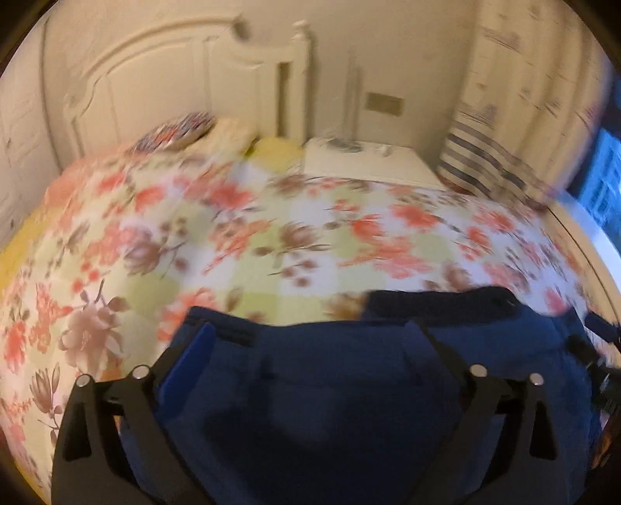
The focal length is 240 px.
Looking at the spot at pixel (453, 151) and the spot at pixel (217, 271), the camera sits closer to the spot at pixel (217, 271).
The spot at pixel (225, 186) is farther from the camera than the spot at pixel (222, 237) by 0.058 m.
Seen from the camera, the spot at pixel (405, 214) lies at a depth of 0.351 m.
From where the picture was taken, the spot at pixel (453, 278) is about 0.262 m away.
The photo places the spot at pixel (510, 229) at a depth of 0.352 m.
